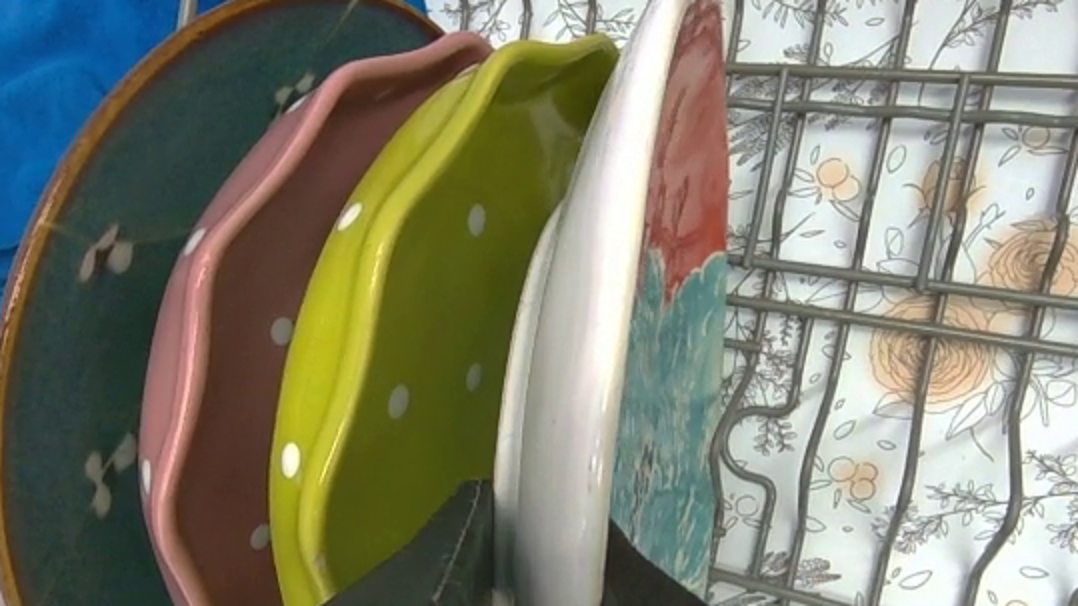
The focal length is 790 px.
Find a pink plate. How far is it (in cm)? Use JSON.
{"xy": [221, 363], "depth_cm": 14.8}
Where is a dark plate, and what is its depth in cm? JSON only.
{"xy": [81, 321], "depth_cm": 15.1}
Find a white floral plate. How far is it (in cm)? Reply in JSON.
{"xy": [611, 321], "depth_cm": 9.7}
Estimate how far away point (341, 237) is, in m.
0.141
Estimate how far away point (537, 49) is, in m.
0.162
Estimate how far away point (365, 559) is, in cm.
14.4
